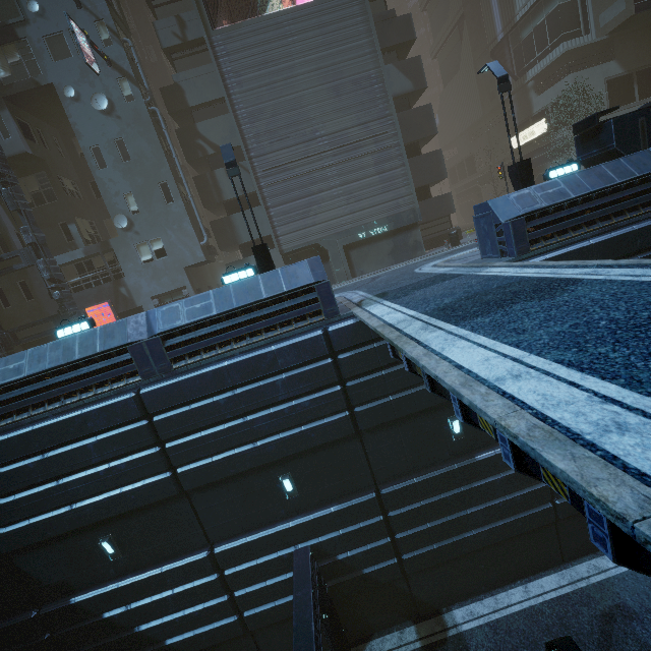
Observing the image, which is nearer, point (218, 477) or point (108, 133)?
point (218, 477)

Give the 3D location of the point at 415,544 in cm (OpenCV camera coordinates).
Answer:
(321, 782, 1161)

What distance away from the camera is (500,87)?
475 inches

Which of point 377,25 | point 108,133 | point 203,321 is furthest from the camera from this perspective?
point 377,25

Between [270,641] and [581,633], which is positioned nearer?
[581,633]

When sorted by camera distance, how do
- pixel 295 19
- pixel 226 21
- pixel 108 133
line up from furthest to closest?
1. pixel 226 21
2. pixel 108 133
3. pixel 295 19

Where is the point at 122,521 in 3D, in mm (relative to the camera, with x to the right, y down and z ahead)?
(-6639, 6406, 10648)

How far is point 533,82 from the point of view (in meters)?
31.9

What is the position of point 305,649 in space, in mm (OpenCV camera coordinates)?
(-497, 8126, 8164)

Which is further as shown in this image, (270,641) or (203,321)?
(270,641)

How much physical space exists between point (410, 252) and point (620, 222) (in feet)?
37.2

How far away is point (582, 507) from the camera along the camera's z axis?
10.8 feet

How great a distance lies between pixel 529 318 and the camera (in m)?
5.12

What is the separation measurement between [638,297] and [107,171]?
25.1 metres

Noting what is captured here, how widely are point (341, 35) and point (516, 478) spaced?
23.6 meters

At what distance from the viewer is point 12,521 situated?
10.1 metres

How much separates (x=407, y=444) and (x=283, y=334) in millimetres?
5653

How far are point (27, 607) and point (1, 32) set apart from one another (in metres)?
28.1

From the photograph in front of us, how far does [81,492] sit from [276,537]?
6297 millimetres

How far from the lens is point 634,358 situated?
3246 millimetres

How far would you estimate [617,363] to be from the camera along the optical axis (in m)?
3.25

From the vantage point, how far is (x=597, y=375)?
316 cm

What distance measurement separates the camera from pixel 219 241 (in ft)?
74.1
